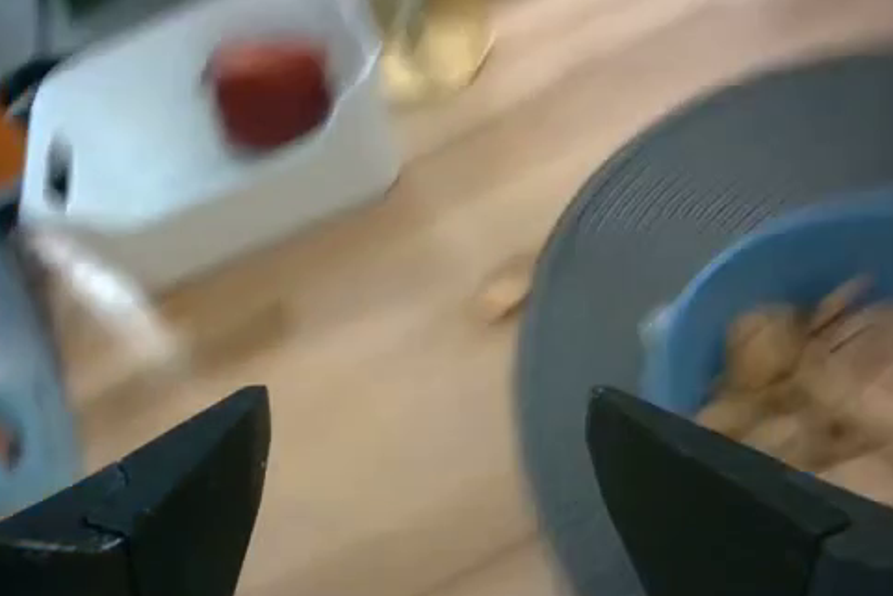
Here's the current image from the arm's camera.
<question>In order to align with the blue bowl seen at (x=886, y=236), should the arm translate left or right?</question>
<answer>Right</answer>
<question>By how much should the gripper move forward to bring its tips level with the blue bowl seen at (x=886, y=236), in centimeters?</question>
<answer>9.1 cm</answer>
